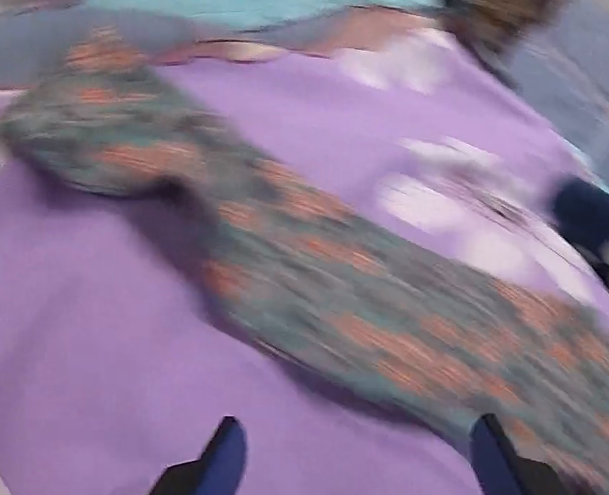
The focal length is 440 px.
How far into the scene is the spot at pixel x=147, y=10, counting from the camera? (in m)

0.263

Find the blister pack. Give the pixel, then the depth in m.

No blister pack visible

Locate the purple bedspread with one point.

x=47, y=348

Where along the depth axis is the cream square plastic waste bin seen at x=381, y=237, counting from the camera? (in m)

No cream square plastic waste bin in view

